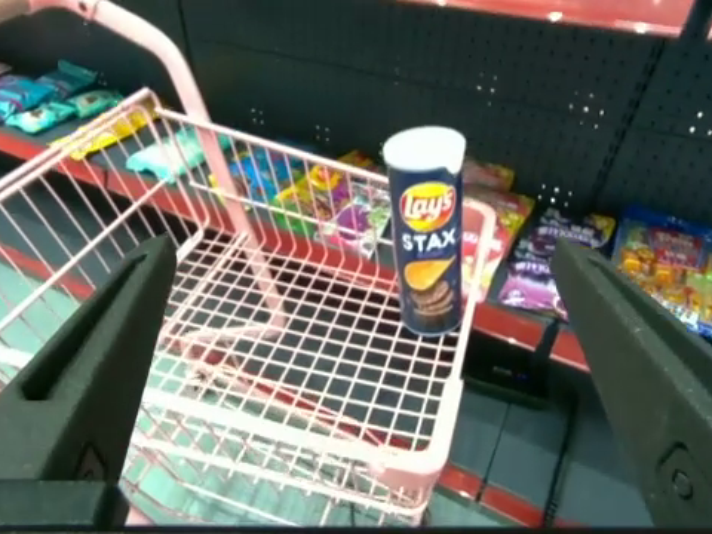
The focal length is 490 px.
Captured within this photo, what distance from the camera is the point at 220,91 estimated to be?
3.373ft

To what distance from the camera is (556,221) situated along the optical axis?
2.637 feet

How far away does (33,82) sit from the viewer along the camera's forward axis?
1196 millimetres

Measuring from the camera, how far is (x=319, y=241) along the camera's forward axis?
0.76 m

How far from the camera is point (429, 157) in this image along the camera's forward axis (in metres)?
0.40

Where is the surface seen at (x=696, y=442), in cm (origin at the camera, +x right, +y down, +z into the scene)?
(5.3, 2.7, 7.7)

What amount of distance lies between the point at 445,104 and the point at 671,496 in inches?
32.50

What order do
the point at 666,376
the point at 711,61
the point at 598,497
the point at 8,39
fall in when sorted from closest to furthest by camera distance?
the point at 666,376, the point at 711,61, the point at 598,497, the point at 8,39

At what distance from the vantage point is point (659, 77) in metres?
0.69

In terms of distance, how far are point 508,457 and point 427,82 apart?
702 millimetres

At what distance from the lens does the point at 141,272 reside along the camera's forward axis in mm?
106

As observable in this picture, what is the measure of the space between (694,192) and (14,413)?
896 mm

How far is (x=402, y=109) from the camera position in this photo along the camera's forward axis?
0.88m

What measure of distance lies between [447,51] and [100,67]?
88.7 centimetres

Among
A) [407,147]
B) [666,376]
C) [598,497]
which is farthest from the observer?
[598,497]

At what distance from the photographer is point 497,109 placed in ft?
2.65

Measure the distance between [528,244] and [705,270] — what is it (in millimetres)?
237

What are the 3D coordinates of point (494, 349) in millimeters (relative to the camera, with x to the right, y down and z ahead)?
(299, 179, 1046)

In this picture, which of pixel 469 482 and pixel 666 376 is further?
pixel 469 482

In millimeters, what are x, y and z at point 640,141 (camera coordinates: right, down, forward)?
(427, -188, 745)

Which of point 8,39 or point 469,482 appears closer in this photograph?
point 469,482

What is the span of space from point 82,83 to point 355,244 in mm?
929

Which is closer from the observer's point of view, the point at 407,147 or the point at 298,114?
the point at 407,147
